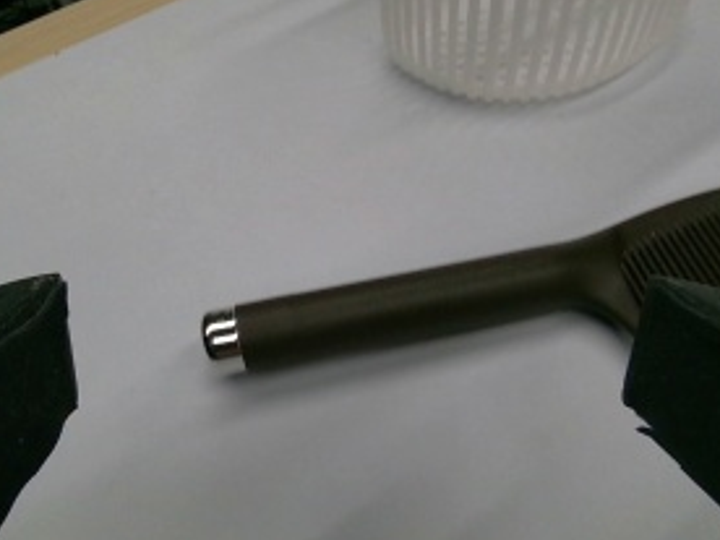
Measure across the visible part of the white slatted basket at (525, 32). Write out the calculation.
Actual size ~ 10.7 cm
Edge pixels: (384, 41), (666, 41)
Size in pixels = 666 - 384 = 282 px
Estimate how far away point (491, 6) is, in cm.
18.5
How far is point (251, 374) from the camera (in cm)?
16.1
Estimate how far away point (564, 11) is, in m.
0.183
